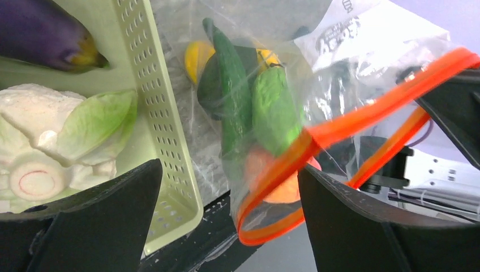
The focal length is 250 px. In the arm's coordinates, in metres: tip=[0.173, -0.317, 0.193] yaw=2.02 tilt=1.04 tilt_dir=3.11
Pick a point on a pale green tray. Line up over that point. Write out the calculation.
Pale green tray: at (119, 21)
Where the gripper would land: (144, 149)
Error right in the picture ≈ -0.030 m
Error up in the picture ≈ 0.141 m
Picture right, in the arm's axes = (cos(yaw), sin(yaw)) = (cos(2.02), sin(2.02)) = (-0.434, 0.901)
Picture up, in the arm's axes = (-sin(yaw), cos(yaw)) = (-0.901, -0.434)
Move = error right × picture right + error up × picture up = -0.030 × (-0.434, 0.901) + 0.141 × (-0.901, -0.434) = (-0.114, -0.088) m
Goal = tip + move = (0.173, -0.317) + (-0.114, -0.088) = (0.059, -0.405) m
Distance to move = √((-0.114)² + (-0.088)²) = 0.144 m
Already lined up (within 0.02 m)? 0.144 ≥ 0.02, so no
